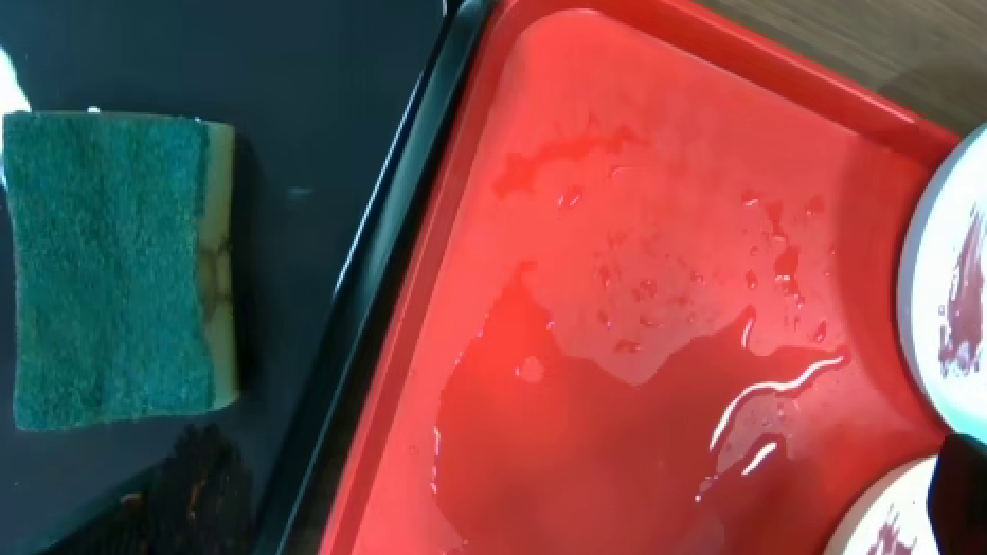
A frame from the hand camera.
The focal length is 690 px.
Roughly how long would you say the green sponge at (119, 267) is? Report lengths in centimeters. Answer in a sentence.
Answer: Judging from the image, the green sponge at (119, 267) is about 8.9 centimeters long.
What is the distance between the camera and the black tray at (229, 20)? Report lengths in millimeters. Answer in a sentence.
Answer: In camera coordinates, the black tray at (229, 20) has a depth of 230 millimeters.
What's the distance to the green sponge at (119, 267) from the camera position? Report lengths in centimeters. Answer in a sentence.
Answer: The green sponge at (119, 267) sits 20.1 centimeters from the camera.
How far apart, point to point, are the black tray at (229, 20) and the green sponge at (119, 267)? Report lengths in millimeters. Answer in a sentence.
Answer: Going straight from the black tray at (229, 20) to the green sponge at (119, 267) covers 88 millimeters.
